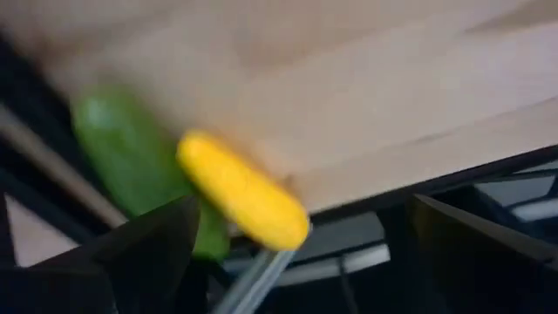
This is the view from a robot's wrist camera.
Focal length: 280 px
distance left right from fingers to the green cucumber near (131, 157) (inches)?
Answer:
Best guess: 4.0 in left.
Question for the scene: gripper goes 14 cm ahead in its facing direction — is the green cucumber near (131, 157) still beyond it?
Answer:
No.
